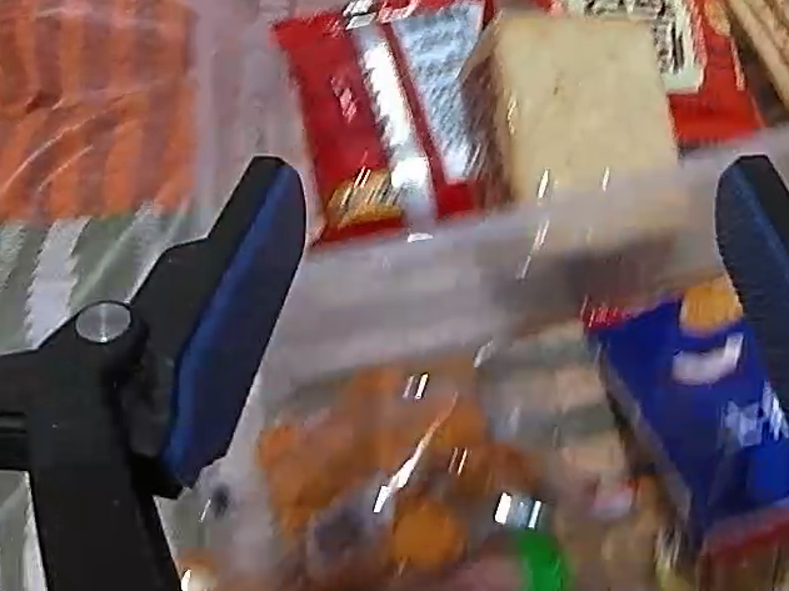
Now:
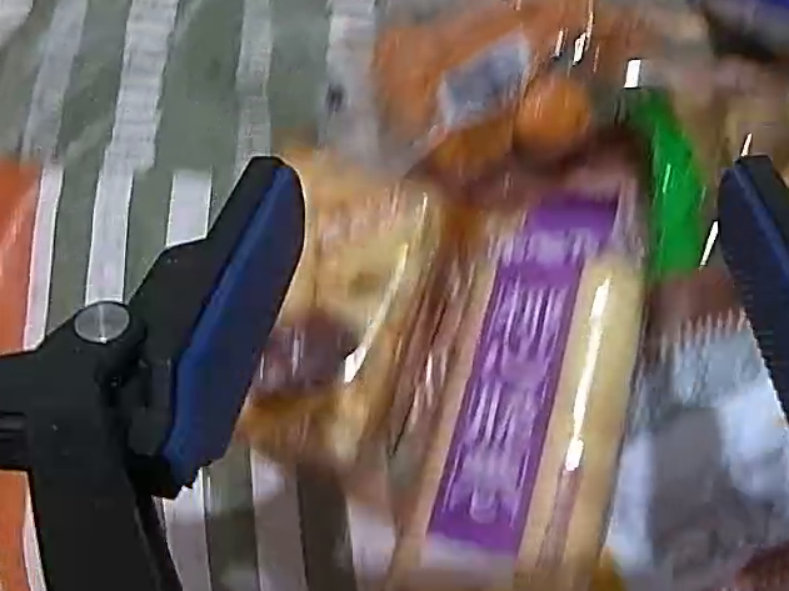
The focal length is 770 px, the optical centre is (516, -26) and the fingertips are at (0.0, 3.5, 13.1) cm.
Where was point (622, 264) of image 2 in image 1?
out of view
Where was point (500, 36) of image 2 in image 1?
[364, 479]
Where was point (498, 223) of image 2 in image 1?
out of view
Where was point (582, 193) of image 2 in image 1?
out of view
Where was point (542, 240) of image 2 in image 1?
out of view
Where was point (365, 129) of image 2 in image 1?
[255, 520]
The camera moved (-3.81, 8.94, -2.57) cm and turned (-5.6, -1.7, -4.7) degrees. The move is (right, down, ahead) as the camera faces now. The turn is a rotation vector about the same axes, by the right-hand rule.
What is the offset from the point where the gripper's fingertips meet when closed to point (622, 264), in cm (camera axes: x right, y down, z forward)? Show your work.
Same point in image 1: out of view, so can't triangulate
Depth ~ 16.5 cm
Right of the camera ~ 2.4 cm
Down from the camera ~ 6.6 cm
From the fingertips = (right, down, depth) - fingertips = (2.4, 6.6, 16.5) - (0.0, 3.5, 13.1) = (2.4, 3.1, 3.4) cm
Between the fingers? no
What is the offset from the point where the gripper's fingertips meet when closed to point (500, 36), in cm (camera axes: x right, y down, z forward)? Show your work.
Same point in image 1: (364, 479)
Lens distortion: too large to triangulate
Depth ~ 19.7 cm
Right of the camera = (x - centre x) * depth / focal length = (500 - 516) * 19.7 / 770 = -0.4 cm
Down from the camera = (y - centre y) * depth / focal length = (36 - (-26)) * 19.7 / 770 = 1.6 cm
From the fingertips = (right, down, depth) - fingertips = (-0.4, 1.6, 19.7) - (0.0, 3.5, 13.1) = (-0.4, -1.9, 6.6) cm
Between the fingers? no
